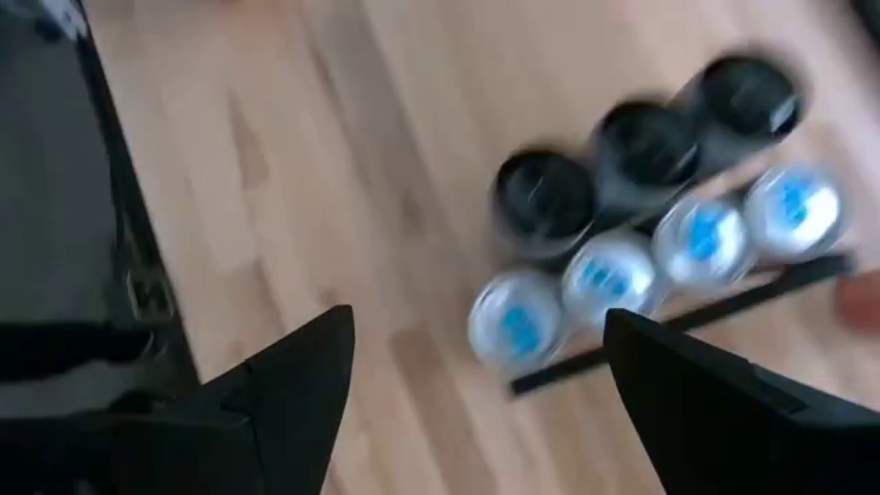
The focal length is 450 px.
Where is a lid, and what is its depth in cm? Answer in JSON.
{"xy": [752, 96], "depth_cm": 23.1}
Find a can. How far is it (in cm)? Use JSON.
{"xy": [795, 208], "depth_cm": 24.0}
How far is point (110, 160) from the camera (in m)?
0.46
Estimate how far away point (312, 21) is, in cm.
47.1
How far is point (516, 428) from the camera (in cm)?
40.3
